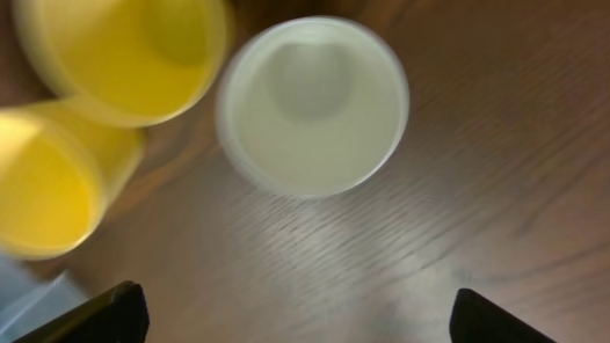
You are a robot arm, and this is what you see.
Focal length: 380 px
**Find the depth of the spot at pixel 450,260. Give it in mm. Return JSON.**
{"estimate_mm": 287}

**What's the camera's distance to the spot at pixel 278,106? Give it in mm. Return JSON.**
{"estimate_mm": 241}

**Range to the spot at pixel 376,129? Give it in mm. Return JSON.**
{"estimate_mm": 223}

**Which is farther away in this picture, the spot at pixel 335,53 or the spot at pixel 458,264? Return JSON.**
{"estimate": "spot at pixel 458,264"}

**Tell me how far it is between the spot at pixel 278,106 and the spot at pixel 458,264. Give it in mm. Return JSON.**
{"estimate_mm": 181}

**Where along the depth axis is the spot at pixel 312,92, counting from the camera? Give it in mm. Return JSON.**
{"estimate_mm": 238}

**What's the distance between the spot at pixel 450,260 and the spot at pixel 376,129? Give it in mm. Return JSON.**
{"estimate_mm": 131}

